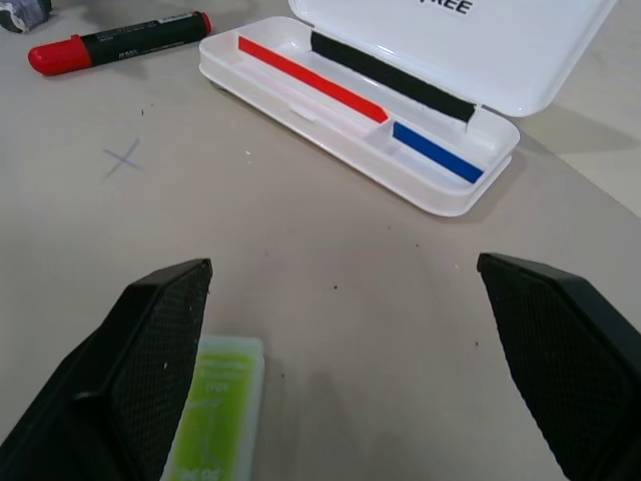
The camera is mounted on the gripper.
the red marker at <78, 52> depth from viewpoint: 258 mm
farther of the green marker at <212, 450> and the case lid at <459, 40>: the case lid
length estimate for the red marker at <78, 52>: 128 mm
